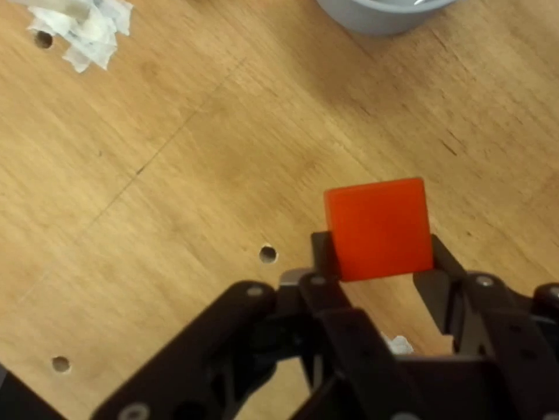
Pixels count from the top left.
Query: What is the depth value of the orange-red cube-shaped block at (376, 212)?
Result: The camera is 142 mm from the orange-red cube-shaped block at (376, 212).
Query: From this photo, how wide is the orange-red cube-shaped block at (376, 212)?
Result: Around 32 mm, I'd say.
